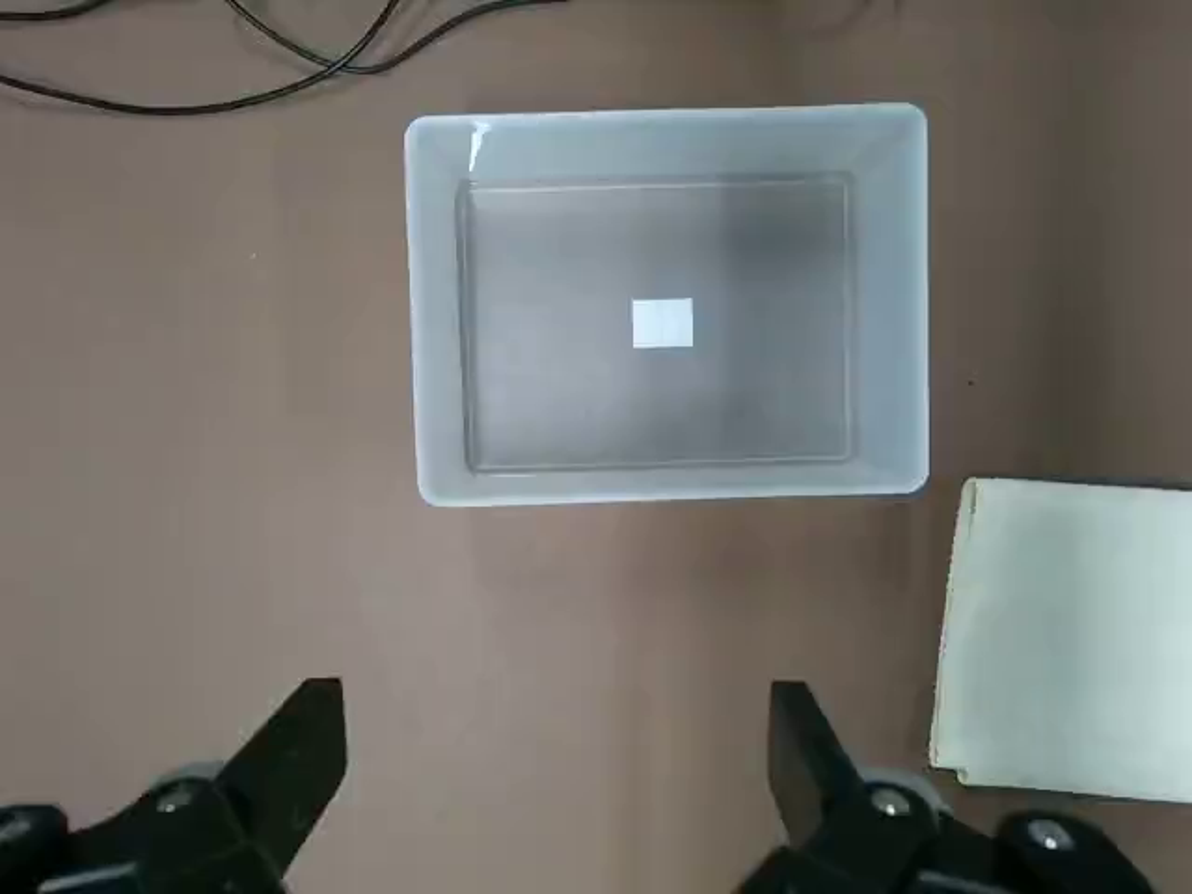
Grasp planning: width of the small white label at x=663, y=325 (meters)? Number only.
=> 0.045
